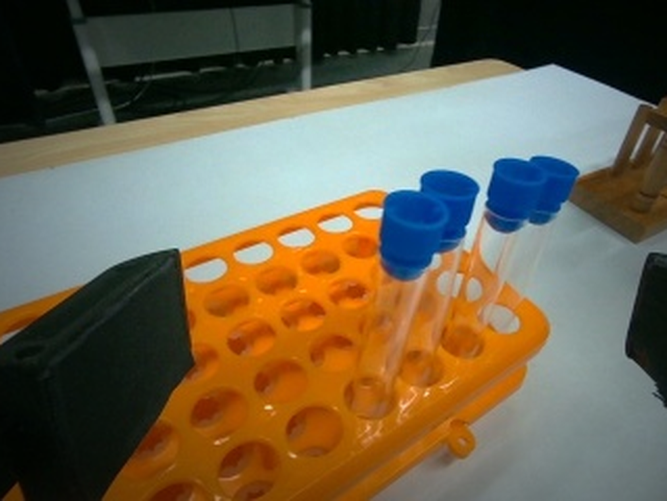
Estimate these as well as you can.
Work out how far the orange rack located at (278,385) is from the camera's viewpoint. approximately 16.5 cm
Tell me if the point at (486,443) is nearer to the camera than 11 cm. no
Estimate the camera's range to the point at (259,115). approximately 47.6 cm
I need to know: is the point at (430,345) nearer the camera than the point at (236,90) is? yes
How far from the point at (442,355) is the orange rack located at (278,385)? approximately 6.2 cm
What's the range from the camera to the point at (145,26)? approximately 152.8 cm
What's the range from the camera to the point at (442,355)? approximately 16.8 cm
